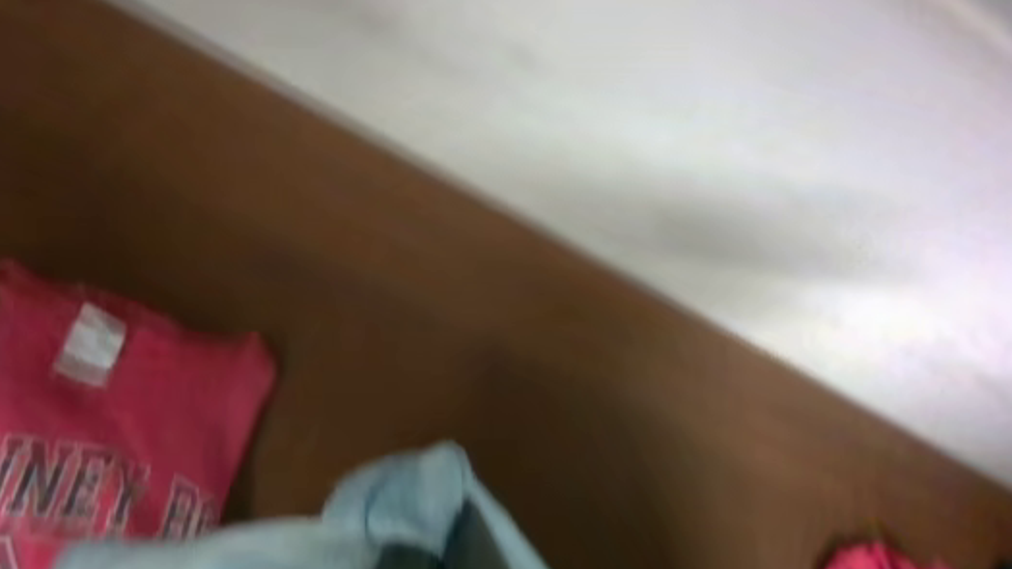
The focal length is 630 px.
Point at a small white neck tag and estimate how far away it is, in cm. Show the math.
Location: (95, 336)
Opposite edges: (77, 379), (107, 314)
Size in pixels = sqrt((107 - 77)^2 + (379 - 314)^2) = 72 px
Physical size ≈ 4.6 cm
Distance = focal length * physical size / size in pixels = 630 * 4.6 / 72 = 40.2 cm
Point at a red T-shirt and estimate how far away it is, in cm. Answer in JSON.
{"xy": [118, 398], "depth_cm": 41.2}
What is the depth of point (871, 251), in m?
0.59
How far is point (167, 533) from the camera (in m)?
0.40
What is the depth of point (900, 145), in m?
0.49
